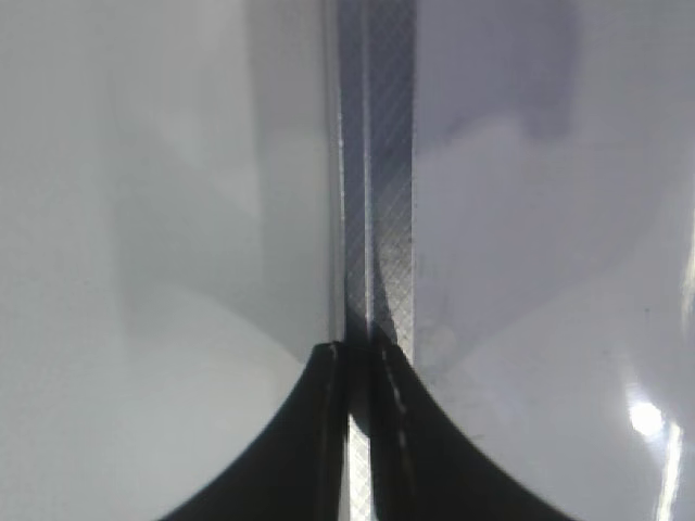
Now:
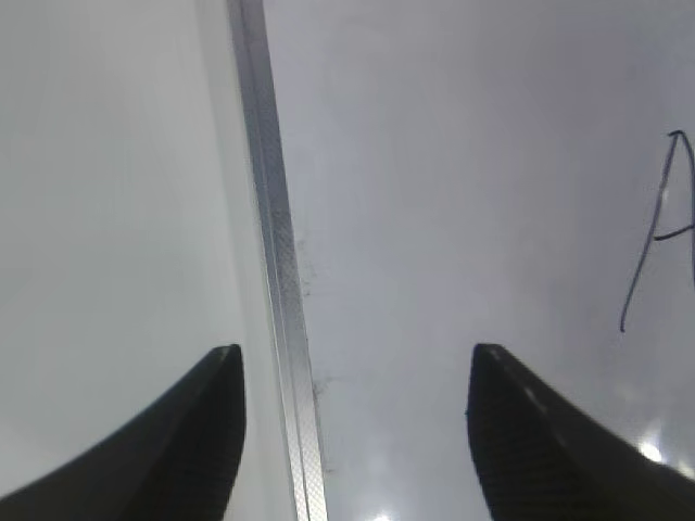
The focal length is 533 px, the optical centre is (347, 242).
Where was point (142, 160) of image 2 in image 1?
[43, 55]
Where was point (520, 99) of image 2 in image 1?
out of view
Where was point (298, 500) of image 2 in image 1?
out of view
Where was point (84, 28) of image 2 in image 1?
out of view
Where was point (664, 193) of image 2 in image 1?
out of view
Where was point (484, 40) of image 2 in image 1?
out of view
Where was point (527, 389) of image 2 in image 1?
on the gripper
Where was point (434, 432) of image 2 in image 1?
out of view
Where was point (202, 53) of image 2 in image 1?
out of view
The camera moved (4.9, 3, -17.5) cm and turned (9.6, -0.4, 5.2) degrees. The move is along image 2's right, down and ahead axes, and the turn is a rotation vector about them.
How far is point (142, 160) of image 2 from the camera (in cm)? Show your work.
Same point in image 1: (43, 55)
Lens distortion: small
Corrected for the turn = (43, 55) rotated by (-9.6, 0.4, -5.2) degrees = (48, 177)
Disparity in x = 48 - 142 = -94 px
Pixels from centre = 48 - 347 = -299 px
Depth = (focal length · move right - pixels from centre · move ahead) / disparity = (533 · 4.9 - (-299) · (-17.5)) / (-94) = (2611.7 - 5232.5) / (-94) = -2620.8 / (-94) = 27.9 cm
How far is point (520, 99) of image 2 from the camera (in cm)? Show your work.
Same point in image 1: out of view, so can't triangulate
Depth ≈ 30.4 cm
